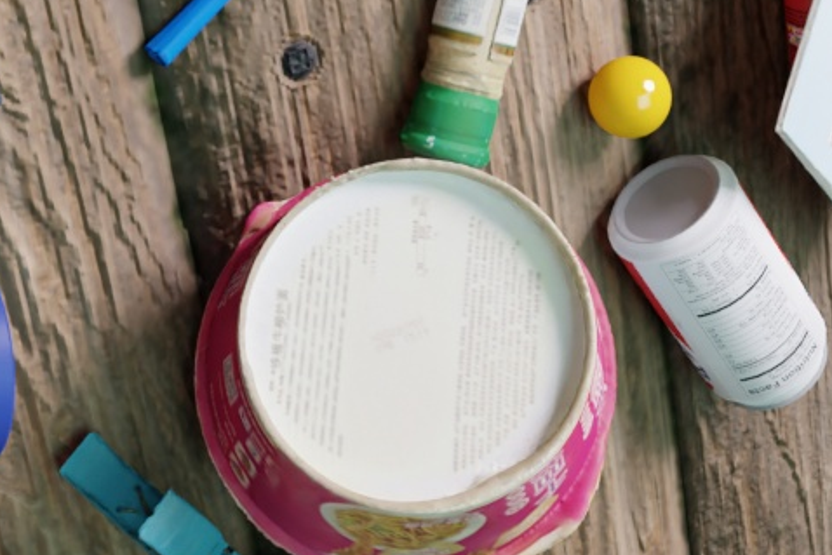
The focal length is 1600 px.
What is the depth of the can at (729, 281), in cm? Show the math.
Opposite edges: (645, 167), (792, 402)
Actual size ≈ 14.1 cm
Size in the image = sqrt((792 - 645)^2 + (402 - 167)^2) = 277 px
Depth = focal length * actual size / size in the image = 1600 * 14.1 / 277 = 81.4 cm
